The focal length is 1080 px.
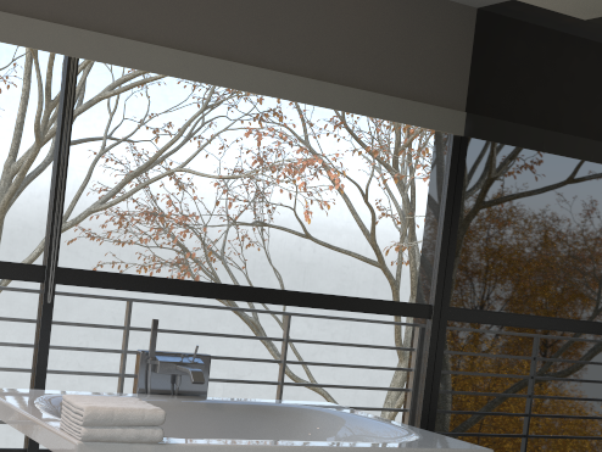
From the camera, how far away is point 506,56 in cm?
681

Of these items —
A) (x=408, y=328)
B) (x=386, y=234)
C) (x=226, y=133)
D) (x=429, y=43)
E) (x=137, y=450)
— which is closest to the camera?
(x=137, y=450)

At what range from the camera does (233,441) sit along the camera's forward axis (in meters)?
4.15

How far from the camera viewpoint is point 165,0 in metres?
5.95

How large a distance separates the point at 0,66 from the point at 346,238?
298 cm

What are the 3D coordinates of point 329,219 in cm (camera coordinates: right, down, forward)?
(22, -4, 849)

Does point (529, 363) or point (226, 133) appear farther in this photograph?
point (226, 133)

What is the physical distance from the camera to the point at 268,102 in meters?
8.34

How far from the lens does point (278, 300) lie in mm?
6397

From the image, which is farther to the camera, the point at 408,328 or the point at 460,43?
the point at 408,328

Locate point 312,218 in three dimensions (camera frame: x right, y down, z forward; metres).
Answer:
(0.09, -0.05, 8.37)

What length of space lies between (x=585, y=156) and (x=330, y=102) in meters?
1.49

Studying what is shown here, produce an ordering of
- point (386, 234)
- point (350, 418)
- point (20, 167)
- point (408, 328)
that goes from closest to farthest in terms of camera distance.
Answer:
point (350, 418), point (386, 234), point (20, 167), point (408, 328)

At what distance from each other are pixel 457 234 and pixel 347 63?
1312 mm

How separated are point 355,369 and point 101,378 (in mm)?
2293

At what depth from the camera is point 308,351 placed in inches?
325

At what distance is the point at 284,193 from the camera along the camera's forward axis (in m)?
8.18

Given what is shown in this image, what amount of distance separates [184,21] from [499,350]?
105 inches

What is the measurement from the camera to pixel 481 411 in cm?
658

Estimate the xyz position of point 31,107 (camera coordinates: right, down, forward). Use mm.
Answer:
(-1811, -791, 7247)

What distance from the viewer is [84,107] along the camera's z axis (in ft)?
59.7

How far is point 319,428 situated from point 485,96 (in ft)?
8.44

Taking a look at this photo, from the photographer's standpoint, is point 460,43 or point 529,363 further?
point 460,43
